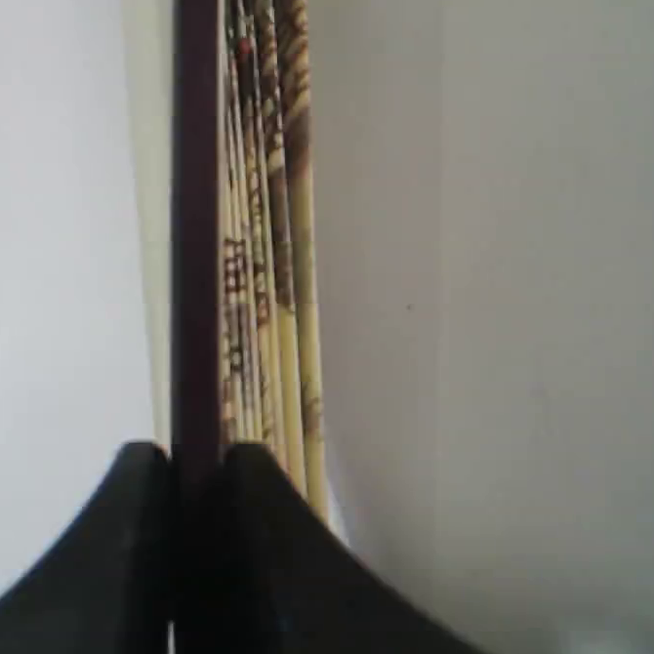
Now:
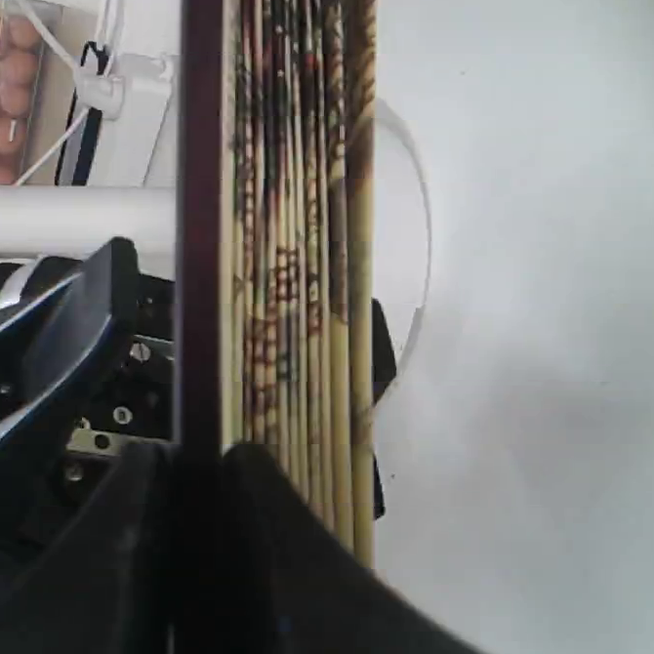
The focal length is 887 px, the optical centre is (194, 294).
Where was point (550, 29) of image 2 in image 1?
[30, 169]
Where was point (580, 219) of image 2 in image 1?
[34, 352]
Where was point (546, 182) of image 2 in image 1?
[19, 310]
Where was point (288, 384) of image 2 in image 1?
moved
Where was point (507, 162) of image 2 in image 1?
[1, 281]
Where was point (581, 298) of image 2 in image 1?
[31, 423]
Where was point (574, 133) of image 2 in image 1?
[36, 272]
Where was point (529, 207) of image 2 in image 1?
[10, 329]
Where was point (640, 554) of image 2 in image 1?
out of view
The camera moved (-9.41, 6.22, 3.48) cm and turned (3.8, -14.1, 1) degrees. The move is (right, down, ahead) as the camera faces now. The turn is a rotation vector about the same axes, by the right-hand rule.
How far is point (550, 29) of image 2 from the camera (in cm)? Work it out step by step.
Match in image 1: (30, 169)
Lens distortion: small
Without the rotation = (30, 169) rotated by (-3.8, 14.1, -1) degrees = (249, 231)
Shift in x = 249 - 550 = -301 px
Pixels from centre = 249 - 194 = 55 px
Depth = (focal length × move right - pixels from centre × move ahead) / shift = (887 × (-9.41) - 55 × 3.48) / (-301) = (-8346.67 - 191.4) / (-301) = -8538.07 / (-301) = 28.4 cm
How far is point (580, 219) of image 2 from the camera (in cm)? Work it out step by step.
Match in image 1: (34, 352)
Lens distortion: small
Without the rotation = (34, 352) rotated by (-3.8, 14.1, -1) degrees = (255, 411)
Shift in x = 255 - 580 = -325 px
Pixels from centre = 255 - 194 = 61 px
Depth = (focal length × move right - pixels from centre × move ahead) / shift = (887 × (-9.41) - 61 × 3.48) / (-325) = (-8346.67 - 212.28) / (-325) = -8558.95 / (-325) = 26.3 cm
